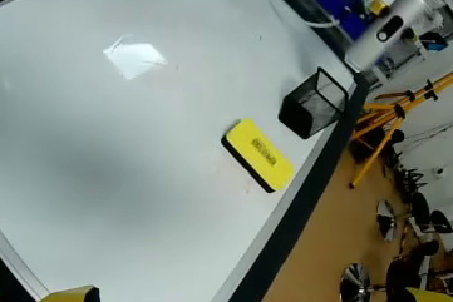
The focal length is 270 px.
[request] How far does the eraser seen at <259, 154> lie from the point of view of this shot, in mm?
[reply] 367 millimeters
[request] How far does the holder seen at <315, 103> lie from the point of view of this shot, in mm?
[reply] 410 millimeters
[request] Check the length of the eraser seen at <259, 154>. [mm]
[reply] 116 millimeters
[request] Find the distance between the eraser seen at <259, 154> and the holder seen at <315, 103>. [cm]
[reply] 13.6 centimeters
